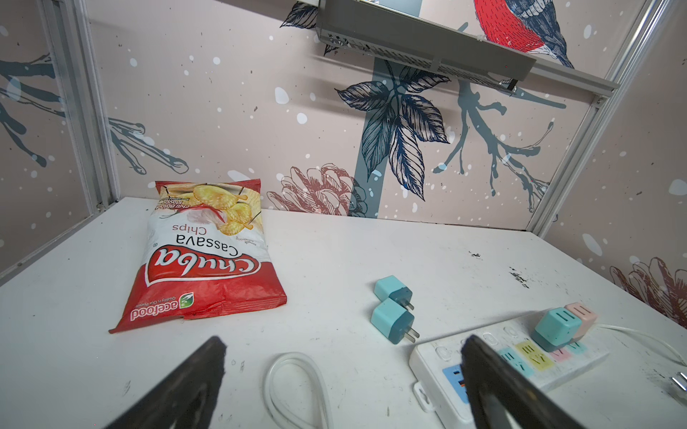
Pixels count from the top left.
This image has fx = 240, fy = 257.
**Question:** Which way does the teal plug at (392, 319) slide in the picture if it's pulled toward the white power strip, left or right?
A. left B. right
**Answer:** B

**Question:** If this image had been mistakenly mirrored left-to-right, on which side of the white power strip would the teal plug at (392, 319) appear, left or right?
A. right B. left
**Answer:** A

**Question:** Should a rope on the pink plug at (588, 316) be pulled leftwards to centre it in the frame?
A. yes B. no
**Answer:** A

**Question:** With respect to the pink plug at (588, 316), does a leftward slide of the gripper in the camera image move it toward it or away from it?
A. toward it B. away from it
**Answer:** B

